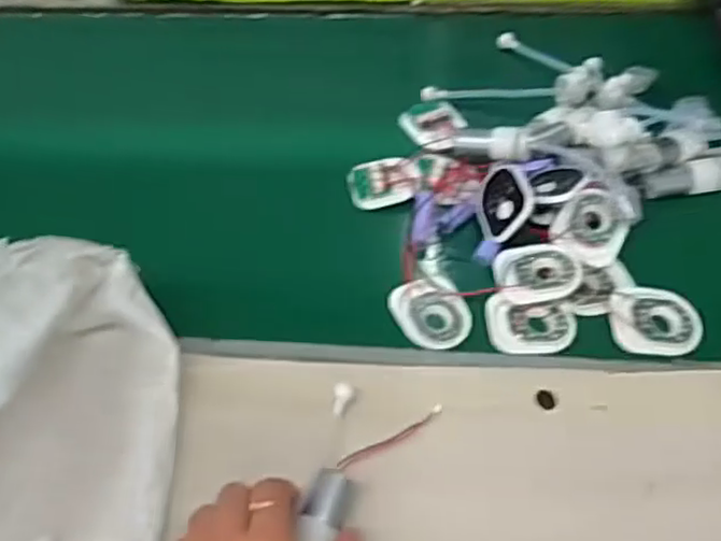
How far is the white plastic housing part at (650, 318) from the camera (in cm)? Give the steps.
Opposite edges: (609, 323), (703, 323)
Actual span ≈ 6.5 cm
Span in the image = 703 − 609 = 94 px
Focal length ≈ 690 px
Depth = focal length × actual span ÷ span in the image = 690 × 6.5 ÷ 94 = 47.7 cm
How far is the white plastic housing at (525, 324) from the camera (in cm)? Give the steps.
Opposite edges: (484, 319), (577, 330)
Actual span ≈ 6.6 cm
Span in the image = √((577 − 484)² + (330 − 319)²) = 94 px
Depth = focal length × actual span ÷ span in the image = 690 × 6.6 ÷ 94 = 48.4 cm
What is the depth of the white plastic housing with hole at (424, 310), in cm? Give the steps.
Opposite edges: (390, 313), (472, 313)
Actual span ≈ 5.9 cm
Span in the image = 472 − 390 = 82 px
Depth = focal length × actual span ÷ span in the image = 690 × 5.9 ÷ 82 = 49.6 cm
